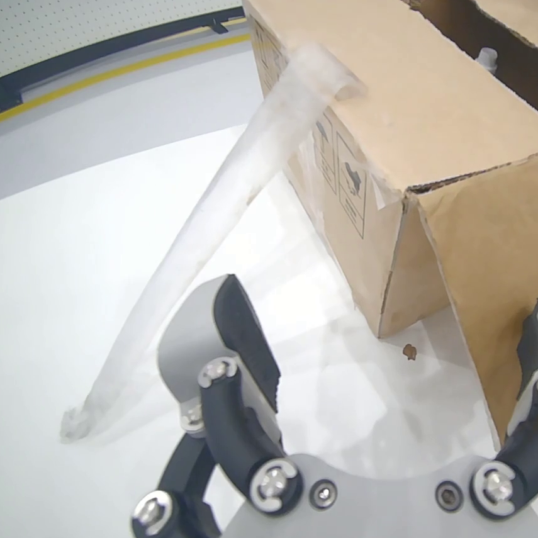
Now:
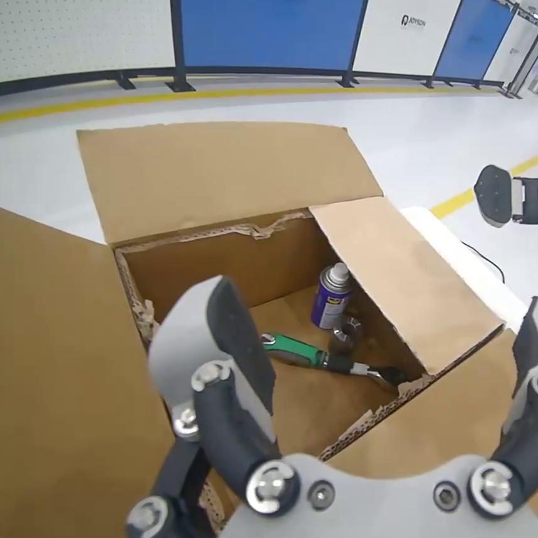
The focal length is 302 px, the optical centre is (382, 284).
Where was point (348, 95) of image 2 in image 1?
hidden
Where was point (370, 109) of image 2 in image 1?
hidden
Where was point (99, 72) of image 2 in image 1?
[196, 17]
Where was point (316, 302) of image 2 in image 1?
hidden
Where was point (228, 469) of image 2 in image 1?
on the gripper
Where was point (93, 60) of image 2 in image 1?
[189, 5]
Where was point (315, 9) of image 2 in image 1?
out of view
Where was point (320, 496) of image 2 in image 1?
on the gripper
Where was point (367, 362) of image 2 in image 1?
hidden
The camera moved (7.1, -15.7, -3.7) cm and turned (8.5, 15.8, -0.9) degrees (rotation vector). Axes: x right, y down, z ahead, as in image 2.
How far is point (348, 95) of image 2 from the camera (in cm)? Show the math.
Same point in image 1: hidden, so can't triangulate
Depth ~ 257.6 cm
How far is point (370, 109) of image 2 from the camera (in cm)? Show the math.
Same point in image 1: hidden, so can't triangulate
Depth ~ 257.0 cm
